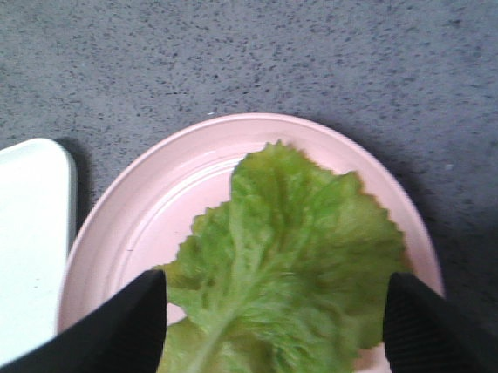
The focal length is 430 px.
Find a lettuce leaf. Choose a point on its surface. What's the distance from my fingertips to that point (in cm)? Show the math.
Where the fingertips would meet: at (279, 303), depth ≈ 12.0 cm
Lettuce leaf: at (288, 262), depth ≈ 20.9 cm
Forward = object depth - fingertip depth = 20.9 - 12.0 = 8.9 cm
Right of the fingertips ≈ 0.4 cm
Down from the fingertips ≈ 0.2 cm
Straight-line distance = sqrt(forward^2 + right^2 + down^2) = sqrt(8.9^2 + 0.4^2 + 0.2^2) = 8.9 cm
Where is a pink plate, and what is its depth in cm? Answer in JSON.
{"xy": [114, 236], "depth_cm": 24.7}
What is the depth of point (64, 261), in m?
0.268
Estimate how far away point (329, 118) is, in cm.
23.7
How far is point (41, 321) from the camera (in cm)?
26.6
